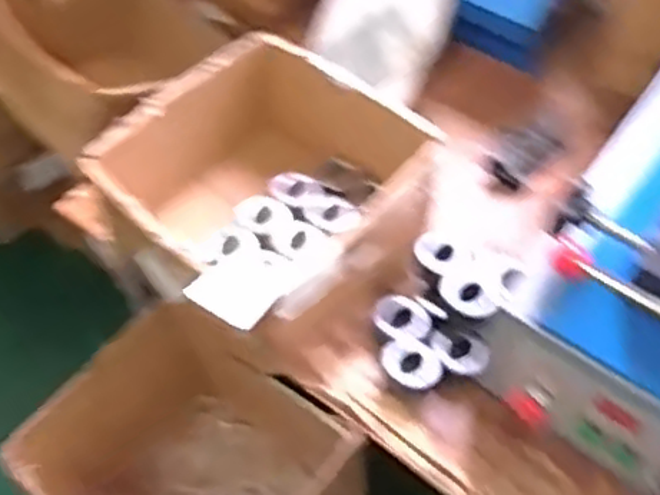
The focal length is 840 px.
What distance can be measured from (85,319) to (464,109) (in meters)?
1.053

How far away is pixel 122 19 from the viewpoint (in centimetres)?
154.2

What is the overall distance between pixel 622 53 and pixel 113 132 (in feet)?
2.496

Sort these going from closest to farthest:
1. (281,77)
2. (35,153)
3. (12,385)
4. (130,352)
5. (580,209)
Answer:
(580,209) < (130,352) < (281,77) < (35,153) < (12,385)

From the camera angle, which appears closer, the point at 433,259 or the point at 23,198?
the point at 433,259

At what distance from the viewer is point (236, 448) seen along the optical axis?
123.8 centimetres

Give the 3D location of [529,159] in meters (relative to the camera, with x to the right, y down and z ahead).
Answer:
(0.281, -0.124, 1.185)

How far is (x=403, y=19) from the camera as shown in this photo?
4.109ft

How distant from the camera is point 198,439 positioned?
1.247 meters

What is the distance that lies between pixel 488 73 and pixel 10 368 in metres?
1.247

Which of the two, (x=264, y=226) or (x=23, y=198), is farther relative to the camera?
(x=23, y=198)

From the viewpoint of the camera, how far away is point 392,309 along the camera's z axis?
3.370 feet

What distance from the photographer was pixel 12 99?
152.3cm

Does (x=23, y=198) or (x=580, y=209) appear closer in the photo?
(x=580, y=209)

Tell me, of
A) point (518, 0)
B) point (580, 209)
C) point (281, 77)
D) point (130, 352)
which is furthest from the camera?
point (518, 0)

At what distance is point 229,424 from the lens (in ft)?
4.117

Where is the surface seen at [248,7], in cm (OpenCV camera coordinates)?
(-13.3, -39.0, 135.7)

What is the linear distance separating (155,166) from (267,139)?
0.526 ft

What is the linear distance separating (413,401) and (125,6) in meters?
0.949

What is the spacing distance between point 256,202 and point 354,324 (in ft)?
0.714

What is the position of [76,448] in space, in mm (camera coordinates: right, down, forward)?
(-311, 247, 1021)

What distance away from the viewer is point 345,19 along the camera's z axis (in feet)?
4.142

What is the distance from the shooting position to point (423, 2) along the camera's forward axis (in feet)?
4.046
